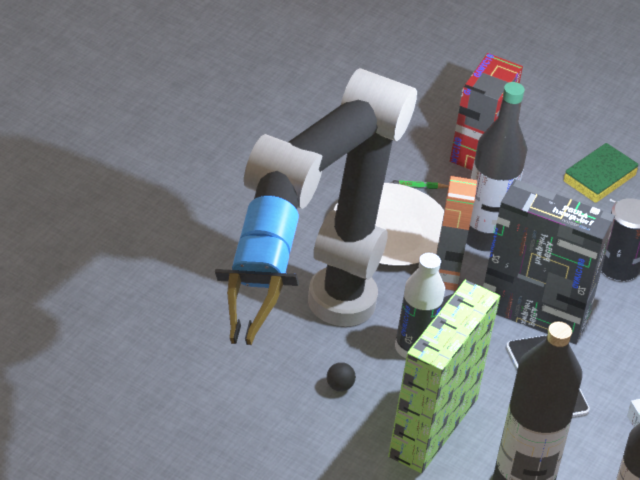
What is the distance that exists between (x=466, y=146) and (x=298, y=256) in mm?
357

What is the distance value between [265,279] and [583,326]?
0.629 metres

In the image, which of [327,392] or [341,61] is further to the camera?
[341,61]

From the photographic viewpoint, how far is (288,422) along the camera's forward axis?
3439 mm

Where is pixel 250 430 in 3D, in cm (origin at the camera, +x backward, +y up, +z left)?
(-342.1, -27.2, 9.9)

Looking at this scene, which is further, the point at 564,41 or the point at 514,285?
the point at 564,41

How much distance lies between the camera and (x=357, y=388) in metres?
3.501

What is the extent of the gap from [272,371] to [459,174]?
549 millimetres

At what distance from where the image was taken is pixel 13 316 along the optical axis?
3.536m

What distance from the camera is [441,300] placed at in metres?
3.485

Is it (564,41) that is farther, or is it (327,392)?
(564,41)

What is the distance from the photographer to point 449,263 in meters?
3.630

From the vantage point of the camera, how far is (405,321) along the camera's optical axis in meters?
3.511

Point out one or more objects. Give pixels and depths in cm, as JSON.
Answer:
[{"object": "box", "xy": [443, 376], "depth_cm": 326.5}, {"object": "can", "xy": [624, 242], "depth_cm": 366.0}]

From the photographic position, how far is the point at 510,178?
11.932 ft

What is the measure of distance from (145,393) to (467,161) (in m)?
0.728

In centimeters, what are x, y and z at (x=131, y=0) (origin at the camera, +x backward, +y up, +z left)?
(-410.2, 41.0, 32.3)

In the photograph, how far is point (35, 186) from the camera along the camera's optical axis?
12.279 feet
